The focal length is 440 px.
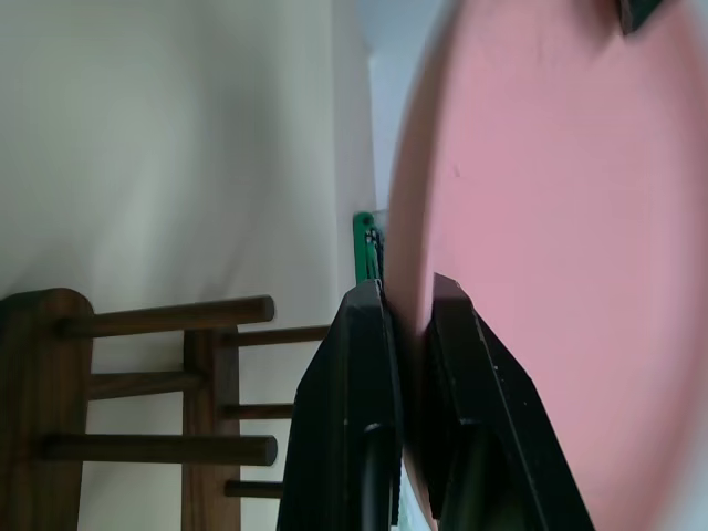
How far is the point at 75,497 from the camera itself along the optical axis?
0.461ft

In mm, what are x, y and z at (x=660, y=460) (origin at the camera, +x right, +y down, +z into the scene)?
(122, 77, 168)

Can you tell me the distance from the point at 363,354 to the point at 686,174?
0.188m

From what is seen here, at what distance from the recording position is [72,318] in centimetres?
14.5

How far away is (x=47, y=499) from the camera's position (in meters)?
0.132

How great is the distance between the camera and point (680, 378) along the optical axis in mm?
186

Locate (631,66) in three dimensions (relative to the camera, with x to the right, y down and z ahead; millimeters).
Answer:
(102, -71, 156)

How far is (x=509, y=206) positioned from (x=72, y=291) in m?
0.146

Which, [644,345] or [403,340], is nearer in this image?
[403,340]

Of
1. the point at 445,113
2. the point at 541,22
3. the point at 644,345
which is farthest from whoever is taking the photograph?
the point at 644,345

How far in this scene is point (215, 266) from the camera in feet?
0.819

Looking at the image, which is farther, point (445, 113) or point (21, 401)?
point (21, 401)

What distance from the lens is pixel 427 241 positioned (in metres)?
0.070

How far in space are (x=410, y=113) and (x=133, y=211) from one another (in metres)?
0.161

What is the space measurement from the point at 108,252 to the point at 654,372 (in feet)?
0.773

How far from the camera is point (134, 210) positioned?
0.196 metres

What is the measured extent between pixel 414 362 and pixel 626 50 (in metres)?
0.150

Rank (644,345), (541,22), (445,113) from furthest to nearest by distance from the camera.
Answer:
(644,345)
(541,22)
(445,113)

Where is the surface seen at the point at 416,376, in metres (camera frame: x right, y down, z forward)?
(0.011, 0.018, 0.070)

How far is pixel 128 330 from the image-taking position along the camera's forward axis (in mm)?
141

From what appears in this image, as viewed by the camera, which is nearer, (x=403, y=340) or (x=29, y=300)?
(x=403, y=340)

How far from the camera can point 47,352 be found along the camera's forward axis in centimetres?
13.8
